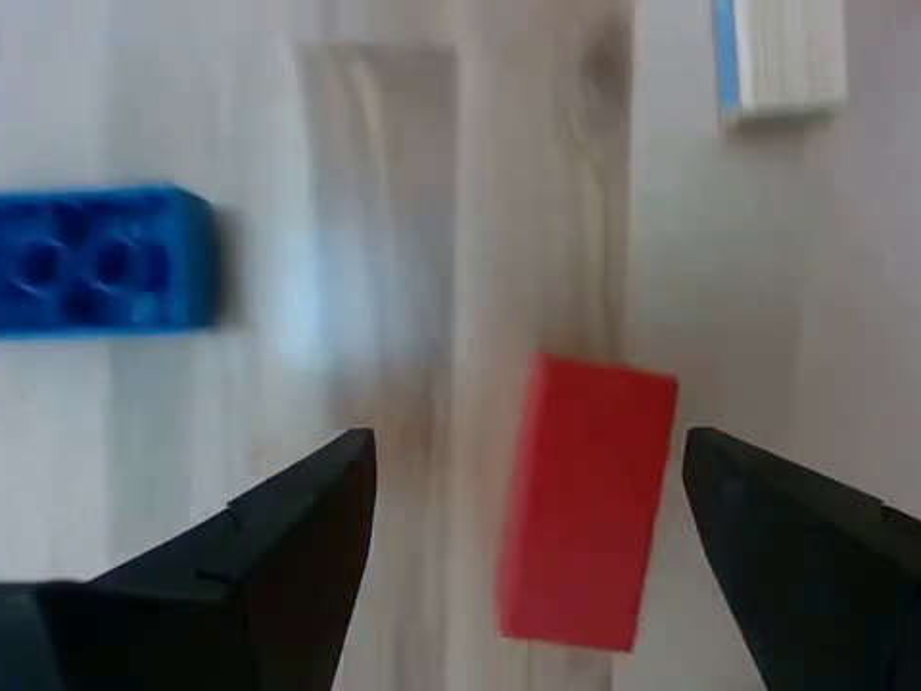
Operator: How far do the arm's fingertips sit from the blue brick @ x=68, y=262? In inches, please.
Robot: roughly 4 inches
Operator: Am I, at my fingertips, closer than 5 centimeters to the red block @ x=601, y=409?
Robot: yes
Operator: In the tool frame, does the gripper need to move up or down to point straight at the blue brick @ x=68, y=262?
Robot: up
